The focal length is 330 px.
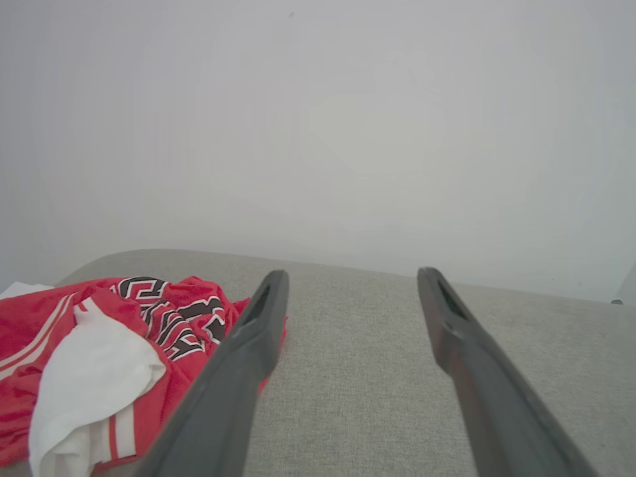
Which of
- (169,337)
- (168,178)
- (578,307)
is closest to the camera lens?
(169,337)

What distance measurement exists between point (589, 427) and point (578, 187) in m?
0.481

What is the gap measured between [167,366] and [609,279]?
2.785 feet

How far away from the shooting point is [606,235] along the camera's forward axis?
23.55 inches

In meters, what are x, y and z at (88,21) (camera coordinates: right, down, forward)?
(-0.339, -0.320, 0.489)

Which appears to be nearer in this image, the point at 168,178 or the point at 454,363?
the point at 454,363

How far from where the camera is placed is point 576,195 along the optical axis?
0.566m

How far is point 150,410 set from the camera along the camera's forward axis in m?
0.215

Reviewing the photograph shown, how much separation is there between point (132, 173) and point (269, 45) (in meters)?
0.321

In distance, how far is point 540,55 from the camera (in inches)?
18.36

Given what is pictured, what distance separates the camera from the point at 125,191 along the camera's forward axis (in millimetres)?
605

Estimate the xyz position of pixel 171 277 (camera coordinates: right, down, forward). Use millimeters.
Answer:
(-183, 50, 430)

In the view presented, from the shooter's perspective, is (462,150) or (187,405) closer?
(187,405)

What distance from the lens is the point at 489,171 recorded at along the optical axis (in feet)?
1.816

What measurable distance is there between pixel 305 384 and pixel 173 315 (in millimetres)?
125

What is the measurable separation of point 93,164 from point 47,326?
39.5 centimetres

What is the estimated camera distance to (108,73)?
52.0cm

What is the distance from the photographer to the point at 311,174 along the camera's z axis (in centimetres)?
57.3

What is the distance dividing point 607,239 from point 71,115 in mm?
1021

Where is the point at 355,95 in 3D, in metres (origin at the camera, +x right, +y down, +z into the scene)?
(0.059, -0.228, 0.510)

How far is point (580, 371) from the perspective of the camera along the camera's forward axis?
30.2cm

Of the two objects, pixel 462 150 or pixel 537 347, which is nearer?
pixel 537 347

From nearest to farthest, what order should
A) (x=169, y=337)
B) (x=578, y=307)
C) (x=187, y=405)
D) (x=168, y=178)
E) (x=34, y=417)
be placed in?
(x=187, y=405), (x=34, y=417), (x=169, y=337), (x=578, y=307), (x=168, y=178)
